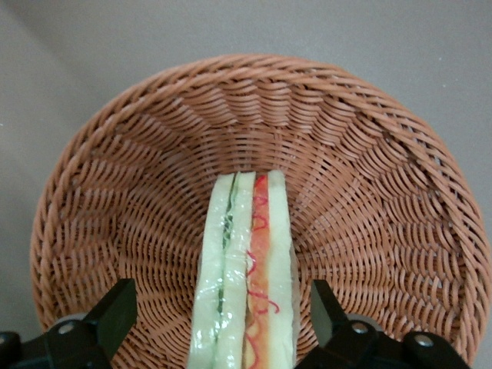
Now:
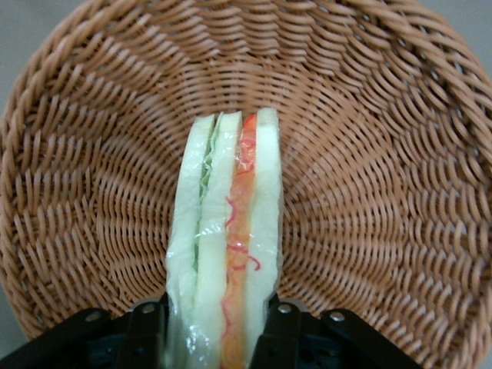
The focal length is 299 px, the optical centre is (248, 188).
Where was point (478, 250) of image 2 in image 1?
[450, 303]
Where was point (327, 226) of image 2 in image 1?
[325, 273]
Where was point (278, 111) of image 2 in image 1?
[286, 174]
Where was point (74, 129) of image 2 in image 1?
[107, 183]
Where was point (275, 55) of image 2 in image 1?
[285, 126]
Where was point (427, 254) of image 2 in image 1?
[409, 301]
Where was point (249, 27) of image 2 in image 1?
[265, 108]
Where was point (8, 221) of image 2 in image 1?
[48, 264]
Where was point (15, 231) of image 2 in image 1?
[53, 272]
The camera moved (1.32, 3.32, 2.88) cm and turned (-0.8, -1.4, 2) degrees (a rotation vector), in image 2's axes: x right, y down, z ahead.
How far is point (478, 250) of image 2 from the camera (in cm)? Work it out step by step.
Same point in image 1: (450, 303)
Lens distortion: small
Without the rotation = (450, 303) rotated by (0.8, 1.4, -2) degrees = (464, 293)
Disparity in y = 293 - 250 = 43 px
Pixels from centre = 293 - 188 = 105 px
Depth = (focal length * move down - pixels from centre * move ahead) / disparity = (299 * 3.32 - 105 * 2.88) / 43 = (992.68 - 302.4) / 43 = 690.28 / 43 = 16.1 cm
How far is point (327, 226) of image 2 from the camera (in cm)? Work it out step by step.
Same point in image 1: (325, 273)
Lens distortion: small
Without the rotation = (325, 273) rotated by (0.8, 1.4, -2) degrees = (335, 266)
Disparity in y = 266 - 226 = 40 px
Pixels from centre = 266 - 188 = 78 px
Depth = (focal length * move down - pixels from centre * move ahead) / disparity = (299 * 3.32 - 78 * 2.88) / 40 = (992.68 - 224.64) / 40 = 768.04 / 40 = 19.2 cm
